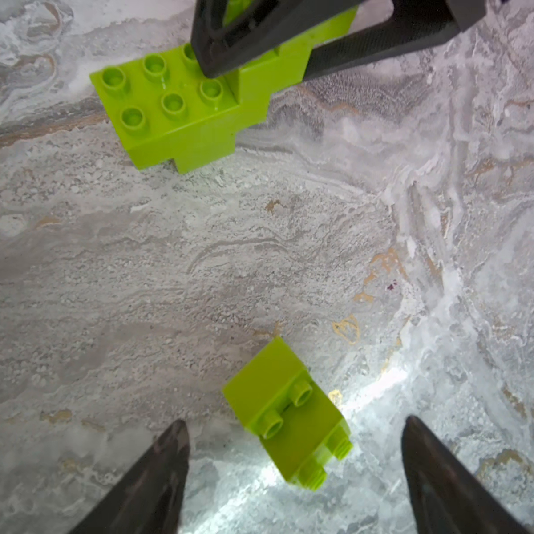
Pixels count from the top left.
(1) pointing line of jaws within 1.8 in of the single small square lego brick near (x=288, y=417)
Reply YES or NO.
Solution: YES.
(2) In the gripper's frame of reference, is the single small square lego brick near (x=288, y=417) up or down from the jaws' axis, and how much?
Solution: 0.9 in down.
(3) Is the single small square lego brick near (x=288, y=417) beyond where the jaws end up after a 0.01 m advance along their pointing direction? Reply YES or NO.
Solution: YES.
